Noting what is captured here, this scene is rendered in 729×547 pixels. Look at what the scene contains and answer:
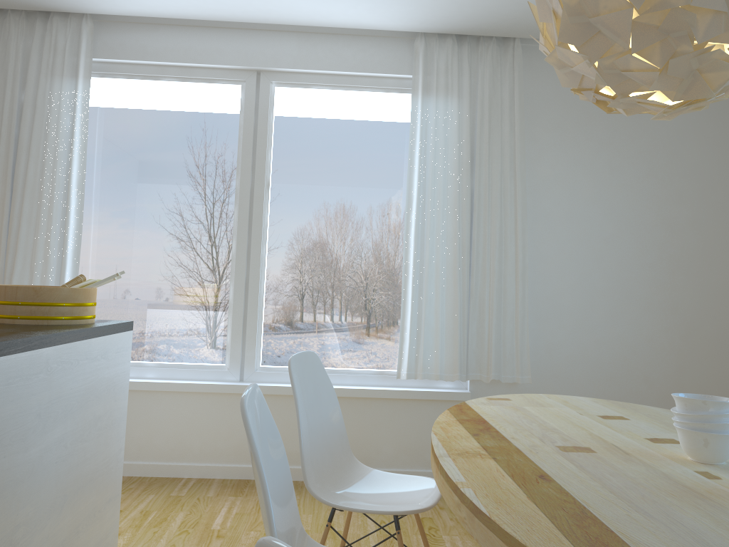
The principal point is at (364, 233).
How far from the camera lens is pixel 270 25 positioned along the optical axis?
3903mm

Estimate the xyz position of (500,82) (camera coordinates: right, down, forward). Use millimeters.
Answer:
(838, -931, 3893)

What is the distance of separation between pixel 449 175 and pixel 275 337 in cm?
144

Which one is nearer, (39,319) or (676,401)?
(676,401)

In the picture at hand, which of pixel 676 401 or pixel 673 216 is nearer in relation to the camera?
pixel 676 401

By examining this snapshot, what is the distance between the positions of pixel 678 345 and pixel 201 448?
2.93 metres

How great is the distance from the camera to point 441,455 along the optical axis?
1538 mm

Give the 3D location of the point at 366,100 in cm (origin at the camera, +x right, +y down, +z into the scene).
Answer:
(1, -85, 399)

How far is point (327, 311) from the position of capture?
387 centimetres

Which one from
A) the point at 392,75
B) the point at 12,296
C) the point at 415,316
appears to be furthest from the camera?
the point at 392,75

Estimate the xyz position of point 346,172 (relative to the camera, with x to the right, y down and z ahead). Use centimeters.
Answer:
(-11, -38, 395)

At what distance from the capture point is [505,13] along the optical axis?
3.55 meters

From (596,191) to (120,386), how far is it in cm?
292

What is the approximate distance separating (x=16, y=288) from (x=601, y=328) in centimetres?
314

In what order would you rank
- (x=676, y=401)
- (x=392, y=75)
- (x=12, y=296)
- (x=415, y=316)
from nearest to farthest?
1. (x=676, y=401)
2. (x=12, y=296)
3. (x=415, y=316)
4. (x=392, y=75)

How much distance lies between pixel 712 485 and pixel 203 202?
3.15 m

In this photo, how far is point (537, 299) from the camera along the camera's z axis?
3.84m

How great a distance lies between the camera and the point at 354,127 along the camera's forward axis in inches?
156

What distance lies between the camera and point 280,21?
12.4ft

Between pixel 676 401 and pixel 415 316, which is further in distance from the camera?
pixel 415 316

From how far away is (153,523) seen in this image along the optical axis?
2933 millimetres

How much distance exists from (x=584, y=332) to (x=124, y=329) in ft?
8.65

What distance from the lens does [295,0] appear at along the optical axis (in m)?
3.49
